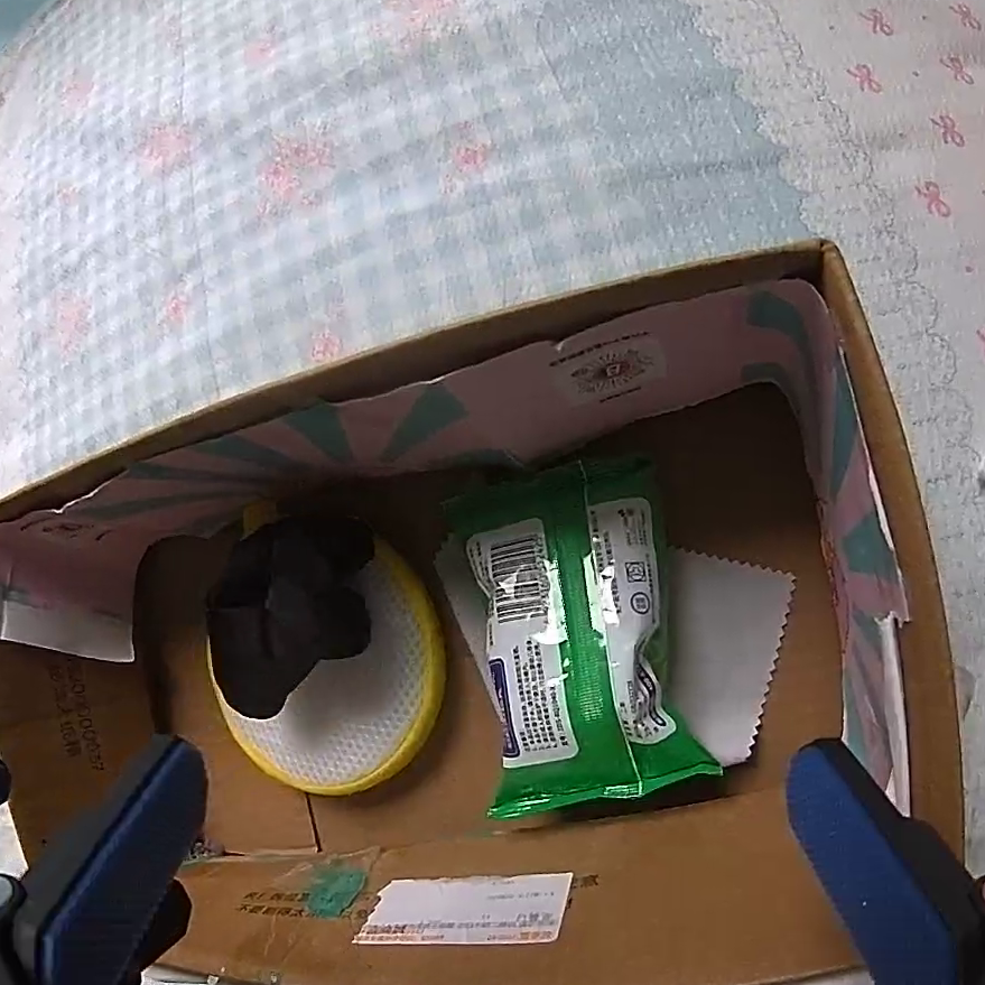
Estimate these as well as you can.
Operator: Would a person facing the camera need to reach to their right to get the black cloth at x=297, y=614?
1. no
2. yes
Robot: 2
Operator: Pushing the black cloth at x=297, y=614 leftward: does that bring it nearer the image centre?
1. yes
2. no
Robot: 2
